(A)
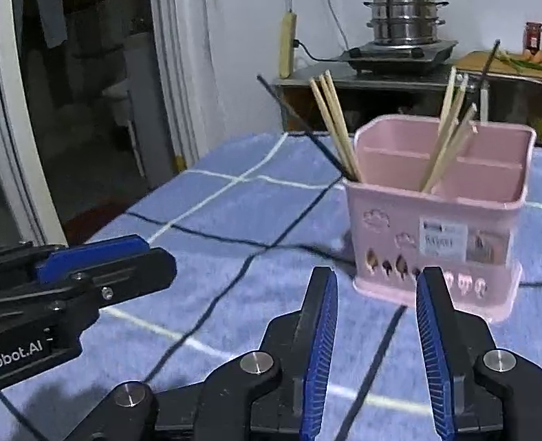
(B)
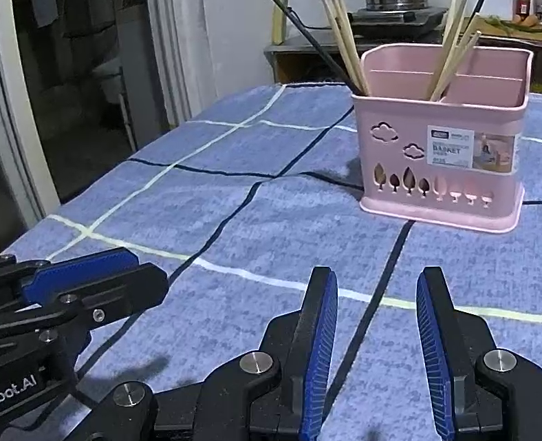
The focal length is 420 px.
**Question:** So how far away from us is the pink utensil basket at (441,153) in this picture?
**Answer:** 0.32 metres.

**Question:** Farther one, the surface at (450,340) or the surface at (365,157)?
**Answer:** The surface at (365,157).

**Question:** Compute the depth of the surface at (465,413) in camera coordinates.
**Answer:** 0.06 metres.

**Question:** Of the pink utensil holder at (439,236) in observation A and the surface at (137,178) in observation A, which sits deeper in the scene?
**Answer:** The surface at (137,178) in observation A.

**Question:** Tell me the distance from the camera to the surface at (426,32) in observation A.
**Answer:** 1.27 metres.

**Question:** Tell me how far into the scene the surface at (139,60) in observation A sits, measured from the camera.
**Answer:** 1.88 metres.

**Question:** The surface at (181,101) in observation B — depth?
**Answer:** 1.40 metres.

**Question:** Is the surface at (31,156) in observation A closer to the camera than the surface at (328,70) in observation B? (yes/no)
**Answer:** Yes.

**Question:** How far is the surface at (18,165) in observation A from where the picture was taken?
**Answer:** 0.97 metres.

